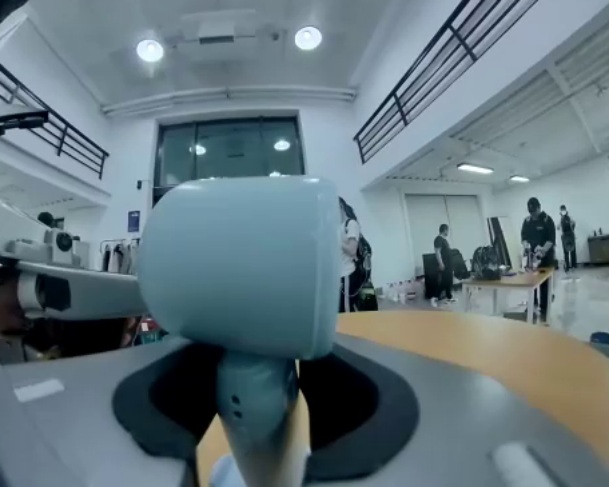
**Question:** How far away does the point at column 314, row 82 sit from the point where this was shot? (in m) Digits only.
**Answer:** 3.33

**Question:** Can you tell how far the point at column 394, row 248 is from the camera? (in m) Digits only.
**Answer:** 3.73

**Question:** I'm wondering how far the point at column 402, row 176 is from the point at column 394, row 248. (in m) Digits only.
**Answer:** 1.45

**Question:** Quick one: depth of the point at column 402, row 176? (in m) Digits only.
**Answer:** 3.81

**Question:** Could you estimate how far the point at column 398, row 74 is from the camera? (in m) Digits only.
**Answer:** 2.40

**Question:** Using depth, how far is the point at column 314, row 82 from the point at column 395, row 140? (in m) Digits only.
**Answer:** 2.12

